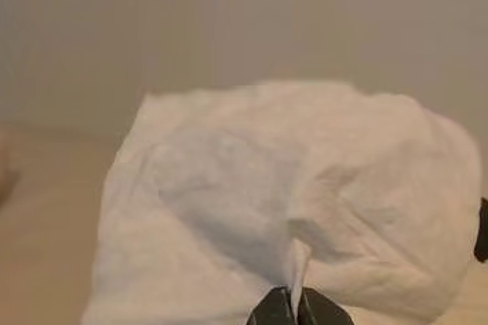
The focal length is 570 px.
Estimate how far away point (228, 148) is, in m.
0.14
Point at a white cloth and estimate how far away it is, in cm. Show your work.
Location: (337, 190)
Opposite edges: (94, 275), (461, 275)
Apparent size = 461 - 94 = 367 px
True size: about 9.2 cm
Depth = focal length * true size / apparent size = 570 * 9.2 / 367 = 14.3 cm
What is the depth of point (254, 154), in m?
0.14
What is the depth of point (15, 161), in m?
0.89
